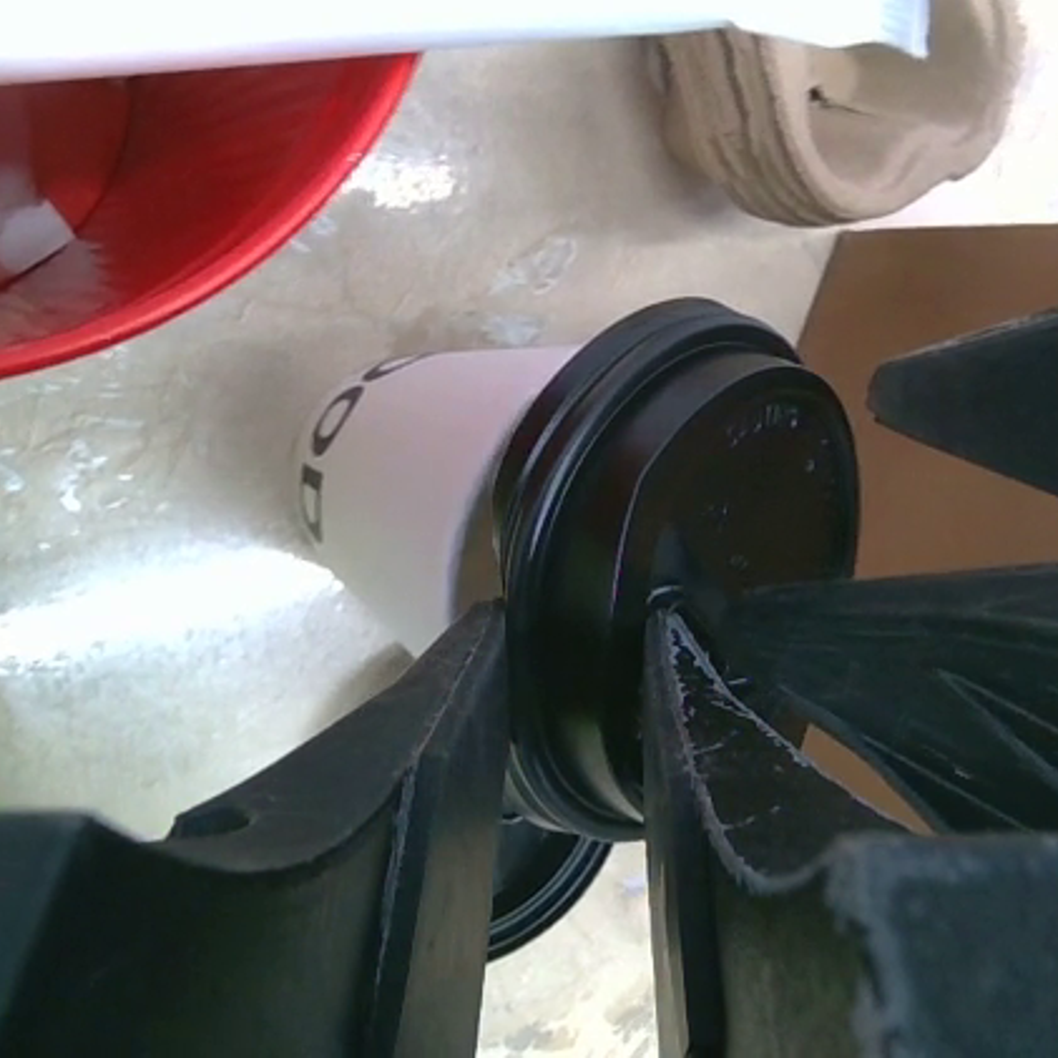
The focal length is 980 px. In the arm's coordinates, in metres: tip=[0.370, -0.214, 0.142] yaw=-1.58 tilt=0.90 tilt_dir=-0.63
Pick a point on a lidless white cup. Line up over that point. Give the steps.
Lidless white cup: at (398, 453)
Spot straight below the gripper: (575, 624)
Gap right in the picture ≈ -0.004 m
Gap up in the picture ≈ 0.021 m
Picture right, in the arm's axes = (cos(yaw), sin(yaw)) = (cos(-1.58), sin(-1.58)) = (-0.009, -1.000)
Picture up, in the arm's axes = (-sin(yaw), cos(yaw)) = (1.000, -0.009)
Move = gap right × picture right + gap up × picture up = -0.004 × (-0.009, -1.000) + 0.021 × (1.000, -0.009) = (0.021, 0.004) m
New position = tip + move = (0.370, -0.214) + (0.021, 0.004) = (0.391, -0.210) m
Length of the move = √(0.021² + 0.004²) = 0.021 m
Lined up before moving (within 0.02 m)? 0.021 ≥ 0.02, so no
